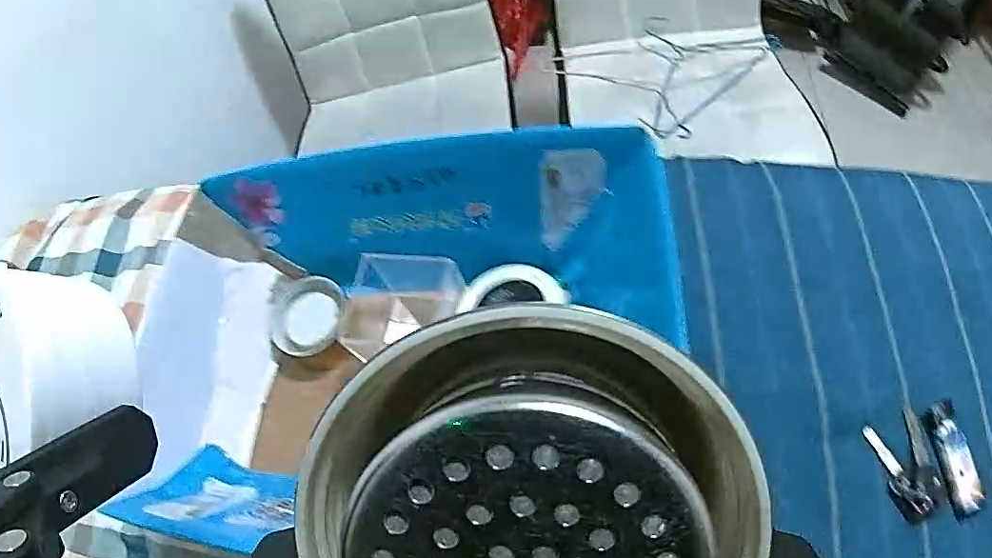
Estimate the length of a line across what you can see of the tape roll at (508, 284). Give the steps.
True size ≈ 6.4 cm
Edges: (465, 289), (558, 282)
Size in pixels = √((558 - 465)² + (289 - 282)²) = 93 px
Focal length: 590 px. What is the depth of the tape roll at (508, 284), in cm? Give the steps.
Distance = focal length × true size / size in pixels = 590 × 6.4 / 93 = 40.6 cm
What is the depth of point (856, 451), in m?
0.34
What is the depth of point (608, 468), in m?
0.07
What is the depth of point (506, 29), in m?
1.53
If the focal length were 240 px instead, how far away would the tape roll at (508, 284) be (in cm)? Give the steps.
Distance = focal length × true size / size in pixels = 240 × 6.4 / 93 = 16.5 cm
